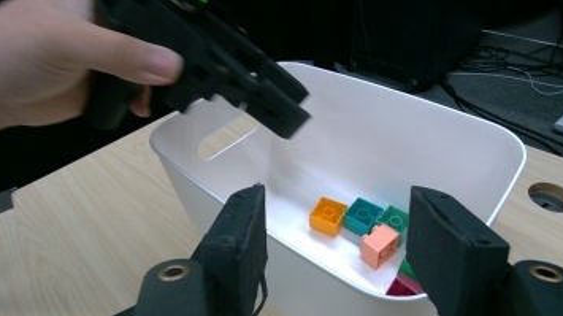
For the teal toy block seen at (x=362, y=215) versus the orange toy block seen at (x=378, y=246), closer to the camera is the orange toy block.
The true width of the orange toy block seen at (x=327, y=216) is 34 millimeters.
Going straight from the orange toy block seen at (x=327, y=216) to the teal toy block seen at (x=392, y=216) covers 68 millimeters.
